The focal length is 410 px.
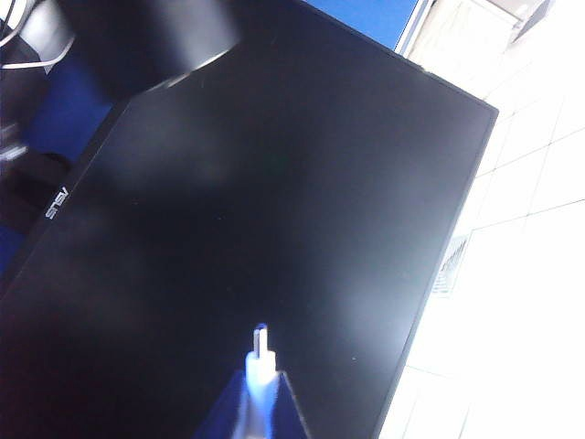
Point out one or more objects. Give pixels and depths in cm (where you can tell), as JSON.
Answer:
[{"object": "monitor", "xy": [256, 201], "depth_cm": 40.4}, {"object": "cable", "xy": [261, 362]}]

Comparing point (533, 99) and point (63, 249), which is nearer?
point (63, 249)

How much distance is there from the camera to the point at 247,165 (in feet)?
1.34

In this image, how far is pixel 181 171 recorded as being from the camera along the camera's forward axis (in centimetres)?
40.3

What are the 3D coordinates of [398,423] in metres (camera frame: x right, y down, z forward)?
(0.664, 1.351, 2.744)

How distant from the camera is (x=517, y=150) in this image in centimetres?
297.0

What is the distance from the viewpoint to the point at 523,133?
3.00m

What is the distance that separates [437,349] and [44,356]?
9.025 feet

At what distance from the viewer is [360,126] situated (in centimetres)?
42.6

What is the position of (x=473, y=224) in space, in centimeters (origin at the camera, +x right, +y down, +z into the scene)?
(129.0, 4.7, 305.5)

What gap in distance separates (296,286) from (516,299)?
229.1cm

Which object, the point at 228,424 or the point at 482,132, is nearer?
the point at 228,424

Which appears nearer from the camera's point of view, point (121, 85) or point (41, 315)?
point (121, 85)

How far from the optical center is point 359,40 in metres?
0.44

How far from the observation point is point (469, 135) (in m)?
0.43

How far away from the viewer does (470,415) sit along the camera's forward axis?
2202 millimetres

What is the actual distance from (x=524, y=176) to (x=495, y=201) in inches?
9.96

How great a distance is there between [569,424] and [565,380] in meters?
0.19
